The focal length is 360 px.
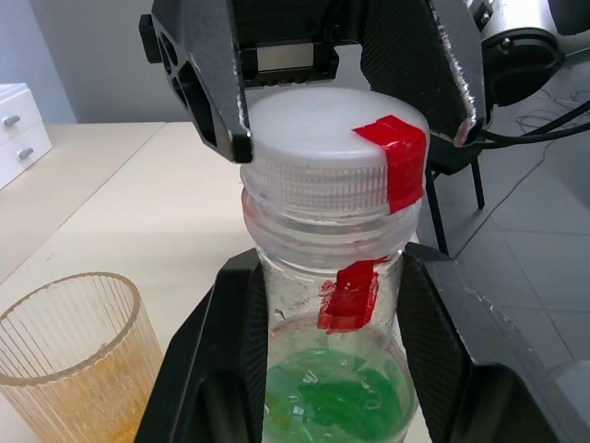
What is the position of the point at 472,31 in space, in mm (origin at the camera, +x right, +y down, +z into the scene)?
(34, -36, 70)

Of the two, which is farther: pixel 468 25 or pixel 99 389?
pixel 99 389

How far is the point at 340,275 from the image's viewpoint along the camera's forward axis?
71 millimetres

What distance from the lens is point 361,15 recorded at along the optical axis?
0.359 ft

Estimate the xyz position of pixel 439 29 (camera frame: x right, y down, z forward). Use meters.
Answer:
(0.027, -0.036, 0.069)

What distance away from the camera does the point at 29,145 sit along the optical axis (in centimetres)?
56.0

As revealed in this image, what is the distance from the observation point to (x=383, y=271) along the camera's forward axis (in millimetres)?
74

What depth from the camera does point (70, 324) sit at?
0.208 metres

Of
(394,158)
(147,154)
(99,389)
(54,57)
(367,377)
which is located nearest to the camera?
(394,158)

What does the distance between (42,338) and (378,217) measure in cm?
21.2

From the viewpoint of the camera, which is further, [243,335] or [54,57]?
[54,57]

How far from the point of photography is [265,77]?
0.127 metres

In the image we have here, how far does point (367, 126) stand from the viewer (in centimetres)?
6.5

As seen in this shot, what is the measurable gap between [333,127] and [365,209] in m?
0.016

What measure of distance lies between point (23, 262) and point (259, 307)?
394 mm

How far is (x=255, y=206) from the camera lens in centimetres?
6.9

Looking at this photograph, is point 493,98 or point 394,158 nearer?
point 394,158

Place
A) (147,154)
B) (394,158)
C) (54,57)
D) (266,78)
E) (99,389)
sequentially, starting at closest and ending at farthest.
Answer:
(394,158)
(266,78)
(99,389)
(147,154)
(54,57)

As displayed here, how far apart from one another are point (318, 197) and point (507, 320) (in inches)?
1.51

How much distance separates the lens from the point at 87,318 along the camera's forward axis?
0.211 m

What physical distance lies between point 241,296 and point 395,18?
0.239 ft

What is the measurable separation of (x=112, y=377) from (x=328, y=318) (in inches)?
6.01

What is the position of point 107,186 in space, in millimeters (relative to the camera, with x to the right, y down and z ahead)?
(-255, -41, 491)
